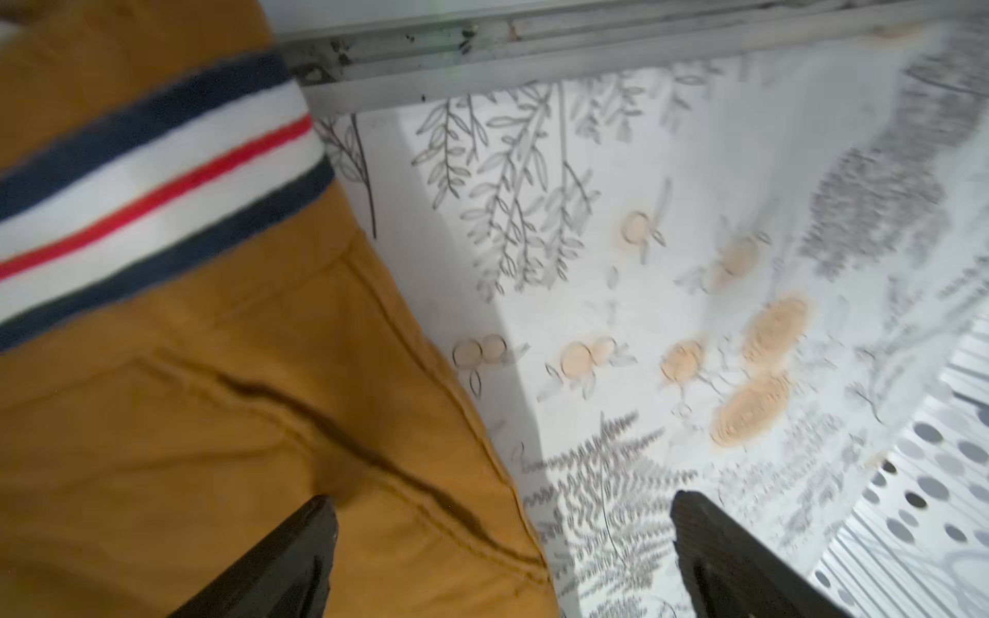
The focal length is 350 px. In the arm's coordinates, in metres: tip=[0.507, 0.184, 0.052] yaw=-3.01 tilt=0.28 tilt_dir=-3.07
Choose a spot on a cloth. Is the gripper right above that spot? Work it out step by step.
Cloth: pixel (204, 397)
Spot straight below the gripper: (482, 448)
Offset right in the image ~ -0.064 m
Offset up in the image ~ 0.037 m
Image right, in the arm's axes = (cos(yaw), sin(yaw)) = (cos(-3.01), sin(-3.01)) = (-0.991, -0.131)
Image up, in the arm's axes = (-sin(yaw), cos(yaw)) = (0.131, -0.991)
Move = offset right * image right + offset up * image up = -0.064 * (-0.991, -0.131) + 0.037 * (0.131, -0.991) = (0.068, -0.028) m
New position = tip + move = (0.507, 0.184) + (0.068, -0.028) = (0.575, 0.156) m
Length of the move = sqrt(0.068**2 + (-0.028)**2) = 0.074 m
Lined up (within 0.02 m)? 0.074 >= 0.02, so no
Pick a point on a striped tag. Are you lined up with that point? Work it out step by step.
Striped tag: pixel (193, 168)
Spot straight below the gripper: (482, 448)
Offset right in the image ~ -0.048 m
Offset up in the image ~ 0.082 m
Image right, in the arm's axes = (cos(yaw), sin(yaw)) = (cos(-3.01), sin(-3.01)) = (-0.991, -0.131)
Image up, in the arm's axes = (-sin(yaw), cos(yaw)) = (0.131, -0.991)
Move = offset right * image right + offset up * image up = -0.048 * (-0.991, -0.131) + 0.082 * (0.131, -0.991) = (0.058, -0.075) m
New position = tip + move = (0.507, 0.184) + (0.058, -0.075) = (0.565, 0.109) m
Length of the move = sqrt(0.058**2 + (-0.075)**2) = 0.095 m
Lined up (within 0.02 m)? 0.095 >= 0.02, so no
